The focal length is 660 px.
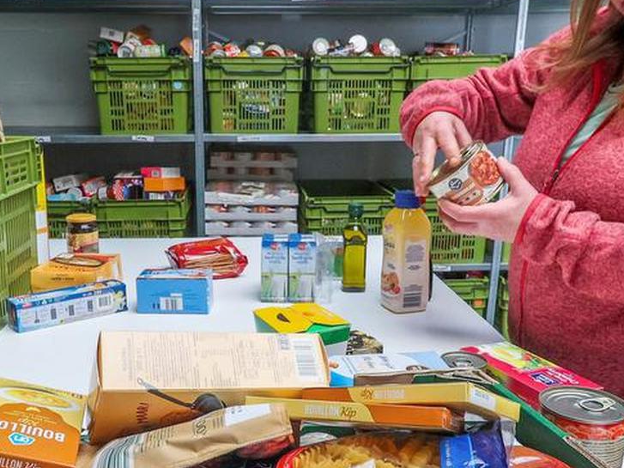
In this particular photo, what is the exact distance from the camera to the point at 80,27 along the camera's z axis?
302cm

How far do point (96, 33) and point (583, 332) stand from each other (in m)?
2.71

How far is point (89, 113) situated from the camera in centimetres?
313

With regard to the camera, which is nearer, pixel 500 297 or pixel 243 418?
pixel 243 418

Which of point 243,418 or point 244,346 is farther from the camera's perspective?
point 244,346

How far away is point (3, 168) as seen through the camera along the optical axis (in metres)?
1.20

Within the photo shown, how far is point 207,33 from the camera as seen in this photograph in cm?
281

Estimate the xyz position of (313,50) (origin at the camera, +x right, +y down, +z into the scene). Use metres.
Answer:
(-0.01, -0.73, 2.68)

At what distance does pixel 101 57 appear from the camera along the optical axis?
250 centimetres

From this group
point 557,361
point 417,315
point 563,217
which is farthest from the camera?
point 417,315

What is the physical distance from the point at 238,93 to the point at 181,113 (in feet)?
0.78

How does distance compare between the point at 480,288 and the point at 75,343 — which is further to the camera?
the point at 480,288

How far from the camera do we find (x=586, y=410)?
0.69 m

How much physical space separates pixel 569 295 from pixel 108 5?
2.47 meters

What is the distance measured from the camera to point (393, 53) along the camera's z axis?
2.67 meters

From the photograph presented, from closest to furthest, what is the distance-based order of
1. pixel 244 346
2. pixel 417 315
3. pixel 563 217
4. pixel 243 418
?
pixel 243 418 → pixel 244 346 → pixel 563 217 → pixel 417 315

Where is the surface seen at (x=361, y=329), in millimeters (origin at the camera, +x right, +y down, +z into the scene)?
(84, 173, 1191)

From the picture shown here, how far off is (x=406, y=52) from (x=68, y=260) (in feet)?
7.21

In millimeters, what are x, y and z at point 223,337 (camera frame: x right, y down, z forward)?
(-94, 108, 671)

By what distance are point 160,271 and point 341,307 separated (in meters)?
0.37

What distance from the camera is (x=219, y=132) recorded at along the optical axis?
261 centimetres

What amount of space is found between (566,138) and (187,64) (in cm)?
178

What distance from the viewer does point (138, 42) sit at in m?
2.58
